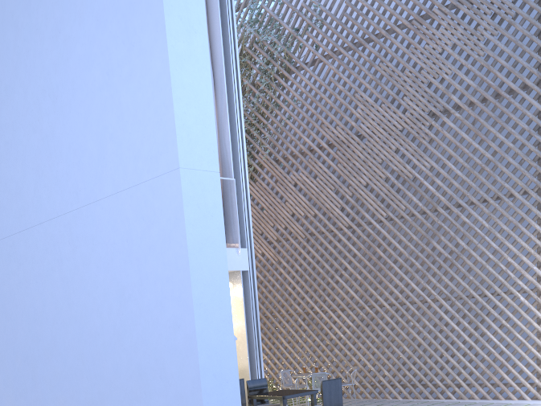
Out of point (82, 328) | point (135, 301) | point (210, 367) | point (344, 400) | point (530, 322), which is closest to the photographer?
point (210, 367)

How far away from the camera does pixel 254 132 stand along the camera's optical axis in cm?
766

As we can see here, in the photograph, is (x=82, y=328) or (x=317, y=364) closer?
(x=82, y=328)

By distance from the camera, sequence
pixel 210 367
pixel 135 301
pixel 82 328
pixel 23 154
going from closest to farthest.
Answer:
pixel 210 367, pixel 135 301, pixel 82 328, pixel 23 154

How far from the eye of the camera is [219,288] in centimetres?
268

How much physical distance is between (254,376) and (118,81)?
9.51 feet

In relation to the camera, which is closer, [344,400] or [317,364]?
[344,400]

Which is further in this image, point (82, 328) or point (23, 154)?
point (23, 154)

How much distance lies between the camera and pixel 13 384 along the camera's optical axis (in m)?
3.81

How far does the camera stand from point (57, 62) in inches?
131

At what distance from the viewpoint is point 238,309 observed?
5287 mm

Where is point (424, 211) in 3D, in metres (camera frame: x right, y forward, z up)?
(1.40, 6.45, -0.09)

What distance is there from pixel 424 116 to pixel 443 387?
2.34 meters

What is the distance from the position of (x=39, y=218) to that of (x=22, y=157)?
318 millimetres

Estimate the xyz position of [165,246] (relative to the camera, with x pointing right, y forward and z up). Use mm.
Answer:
(-408, 2713, -161)

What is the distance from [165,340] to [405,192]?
417 cm

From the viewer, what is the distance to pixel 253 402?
452 centimetres

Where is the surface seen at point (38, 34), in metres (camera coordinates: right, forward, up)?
(-1.04, 3.45, 0.70)

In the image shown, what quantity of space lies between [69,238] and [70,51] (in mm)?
760

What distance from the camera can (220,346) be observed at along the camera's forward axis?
263 centimetres

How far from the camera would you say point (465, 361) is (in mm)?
5892

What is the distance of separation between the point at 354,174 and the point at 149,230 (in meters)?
4.27

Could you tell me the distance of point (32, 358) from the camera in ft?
11.8
